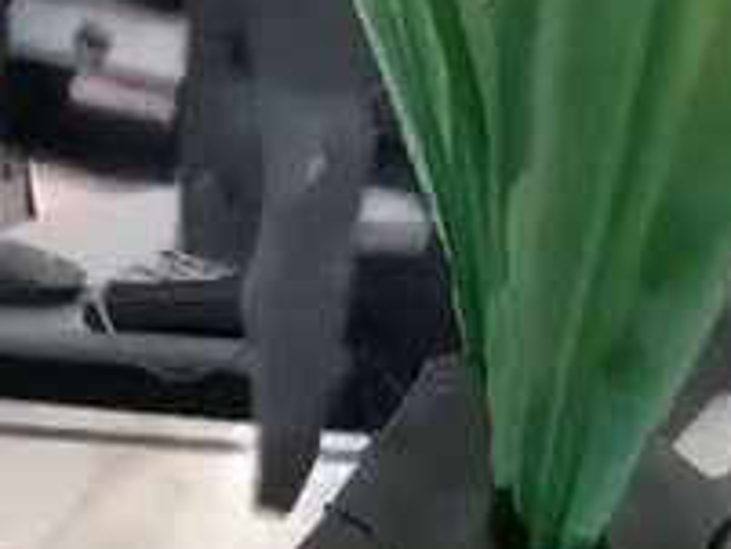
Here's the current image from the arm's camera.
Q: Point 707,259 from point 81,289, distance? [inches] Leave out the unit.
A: 30.9
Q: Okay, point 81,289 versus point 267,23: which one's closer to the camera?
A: point 267,23
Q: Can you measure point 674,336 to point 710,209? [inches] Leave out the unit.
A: 0.4
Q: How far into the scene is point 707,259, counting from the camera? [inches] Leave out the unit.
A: 3.1
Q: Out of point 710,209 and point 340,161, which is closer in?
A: point 710,209
